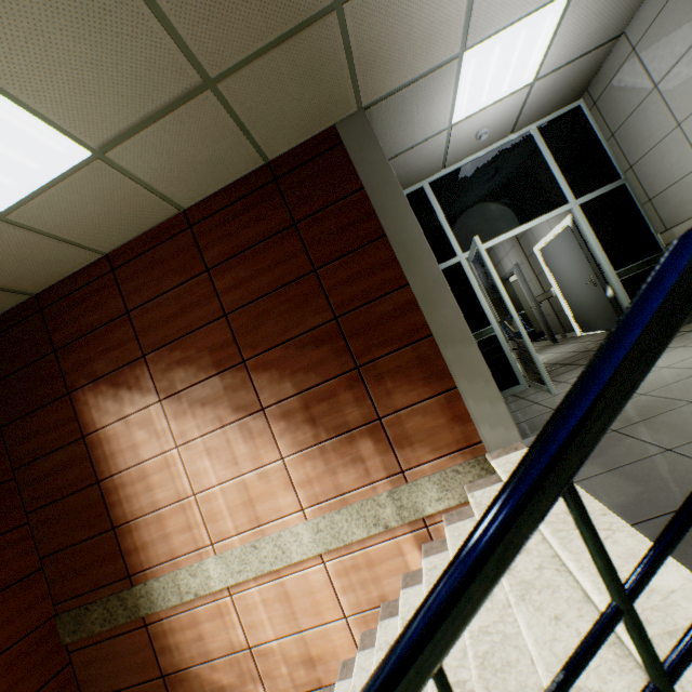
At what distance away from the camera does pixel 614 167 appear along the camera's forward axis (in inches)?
182

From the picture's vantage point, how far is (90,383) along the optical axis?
3.70 meters

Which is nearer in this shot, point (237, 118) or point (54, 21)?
point (54, 21)

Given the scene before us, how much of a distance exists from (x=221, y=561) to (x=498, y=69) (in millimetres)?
5578

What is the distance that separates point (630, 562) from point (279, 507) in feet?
8.88

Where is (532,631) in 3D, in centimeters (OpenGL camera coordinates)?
(72, -111, -134)

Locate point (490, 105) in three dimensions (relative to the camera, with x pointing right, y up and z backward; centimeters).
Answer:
(168, 280, -402)

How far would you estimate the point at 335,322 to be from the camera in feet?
10.6

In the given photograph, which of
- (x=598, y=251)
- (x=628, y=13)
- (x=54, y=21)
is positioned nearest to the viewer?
(x=54, y=21)

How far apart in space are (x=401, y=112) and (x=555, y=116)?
2.75 meters

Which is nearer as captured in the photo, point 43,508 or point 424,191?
point 43,508

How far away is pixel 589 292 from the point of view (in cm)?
649

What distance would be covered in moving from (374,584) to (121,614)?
8.60ft

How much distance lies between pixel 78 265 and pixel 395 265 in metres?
3.34

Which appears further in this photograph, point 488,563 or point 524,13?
point 524,13

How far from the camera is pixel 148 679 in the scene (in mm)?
3439

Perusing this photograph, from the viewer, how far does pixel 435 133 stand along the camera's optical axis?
4078mm

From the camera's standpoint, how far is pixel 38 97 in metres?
2.08

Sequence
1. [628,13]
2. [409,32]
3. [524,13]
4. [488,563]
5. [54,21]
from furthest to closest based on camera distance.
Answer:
1. [628,13]
2. [524,13]
3. [409,32]
4. [54,21]
5. [488,563]

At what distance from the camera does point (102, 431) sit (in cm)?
365

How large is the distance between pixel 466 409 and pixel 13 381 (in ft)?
16.0

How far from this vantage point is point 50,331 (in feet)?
12.5

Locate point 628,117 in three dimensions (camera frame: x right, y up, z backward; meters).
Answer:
(3.39, 2.74, -4.14)
